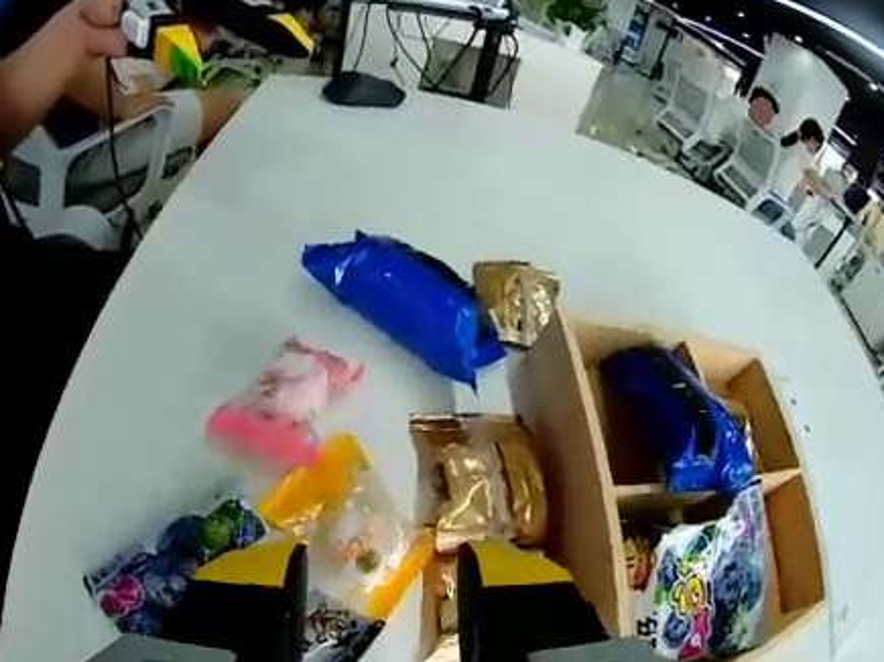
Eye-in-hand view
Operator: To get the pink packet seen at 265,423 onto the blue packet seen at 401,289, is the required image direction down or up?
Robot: Up.
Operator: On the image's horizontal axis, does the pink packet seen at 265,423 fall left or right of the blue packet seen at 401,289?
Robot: Left.
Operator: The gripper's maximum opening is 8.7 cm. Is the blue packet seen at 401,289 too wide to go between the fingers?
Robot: No.
